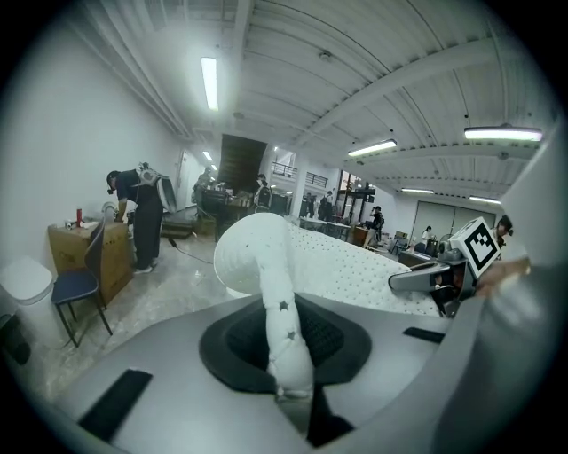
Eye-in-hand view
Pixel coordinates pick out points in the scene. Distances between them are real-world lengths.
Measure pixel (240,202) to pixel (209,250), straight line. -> Somewhere around 1.39 m.
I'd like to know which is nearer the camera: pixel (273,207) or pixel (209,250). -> pixel (209,250)
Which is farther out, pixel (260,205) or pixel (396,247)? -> Pixel (396,247), by depth.
